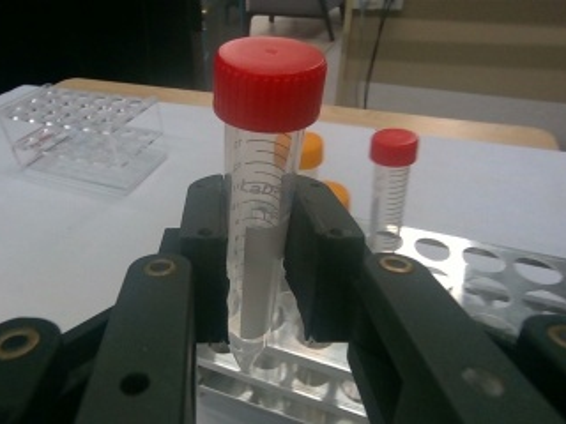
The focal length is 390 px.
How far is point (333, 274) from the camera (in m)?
0.08
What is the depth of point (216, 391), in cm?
21.3
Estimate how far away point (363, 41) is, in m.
1.44
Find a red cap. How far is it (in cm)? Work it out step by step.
Location: (393, 151)
Edges: (394, 129), (394, 165)
Apparent span = 165 - 129 = 36 px
Actual span ~ 1.7 cm
Distance from the camera = focal length * actual span / apparent span = 390 * 1.7 / 36 = 18.4 cm
